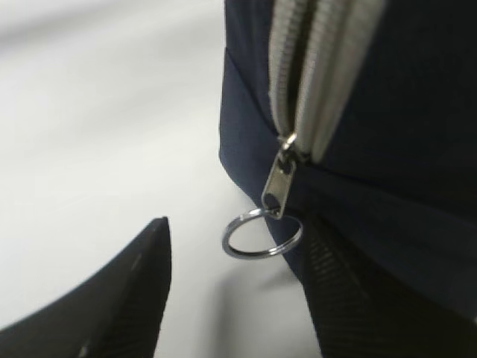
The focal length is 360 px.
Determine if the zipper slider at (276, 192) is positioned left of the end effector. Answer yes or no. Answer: No.
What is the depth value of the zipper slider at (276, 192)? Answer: Around 11.3 centimetres.
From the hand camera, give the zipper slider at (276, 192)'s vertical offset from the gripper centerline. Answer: 1.9 centimetres up.
